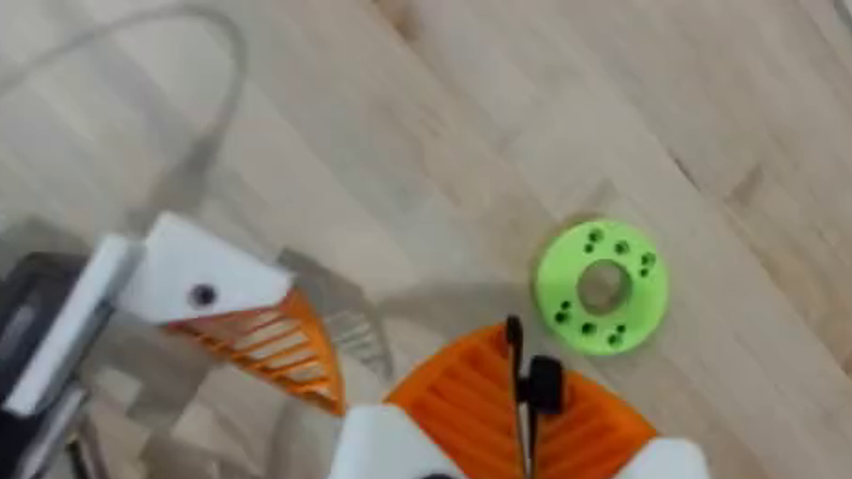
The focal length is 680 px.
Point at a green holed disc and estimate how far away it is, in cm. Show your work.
Pixel: (601, 280)
Endpoints: (562, 233), (642, 340)
Size in the image = √((642 - 562)² + (340 - 233)²) = 134 px
True size ≈ 8.7 cm
Distance = focal length × true size / size in the image = 680 × 8.7 / 134 = 44.1 cm
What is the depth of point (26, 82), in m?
0.405
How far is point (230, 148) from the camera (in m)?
0.422
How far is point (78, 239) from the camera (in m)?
0.414
